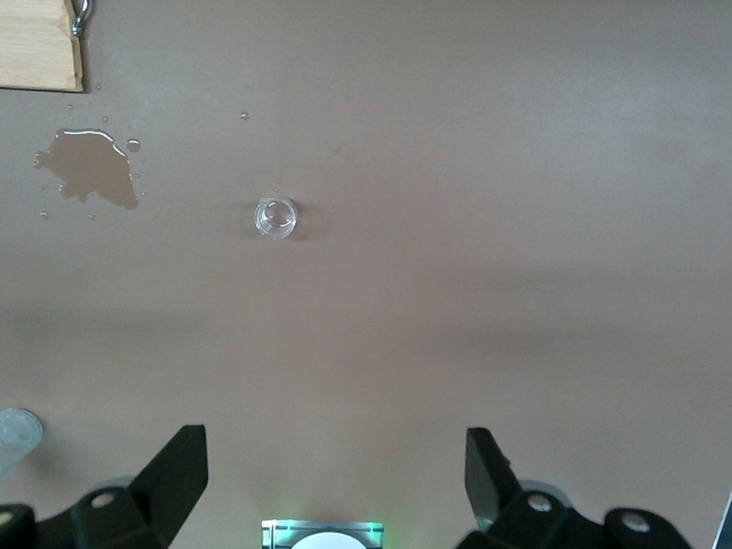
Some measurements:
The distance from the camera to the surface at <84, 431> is 66 cm.
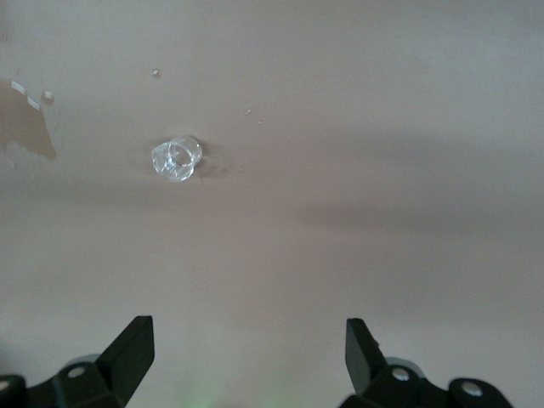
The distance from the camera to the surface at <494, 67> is 41 cm.
